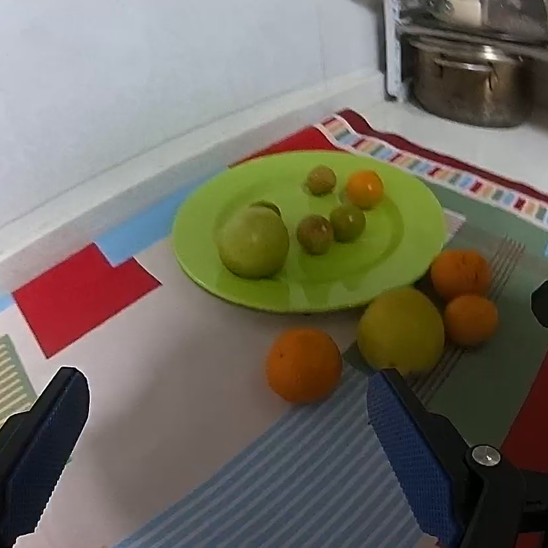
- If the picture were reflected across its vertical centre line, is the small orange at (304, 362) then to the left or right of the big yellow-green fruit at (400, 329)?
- right
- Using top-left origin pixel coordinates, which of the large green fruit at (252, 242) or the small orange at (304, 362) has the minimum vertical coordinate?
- the large green fruit
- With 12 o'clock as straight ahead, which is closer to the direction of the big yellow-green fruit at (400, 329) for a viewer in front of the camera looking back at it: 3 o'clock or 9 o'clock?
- 9 o'clock
